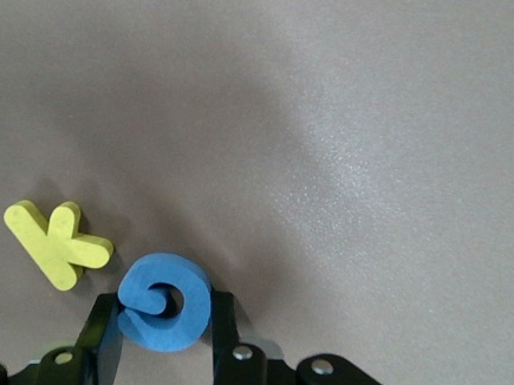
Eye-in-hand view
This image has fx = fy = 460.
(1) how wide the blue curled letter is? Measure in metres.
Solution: 0.029
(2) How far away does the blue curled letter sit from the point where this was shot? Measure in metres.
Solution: 0.143
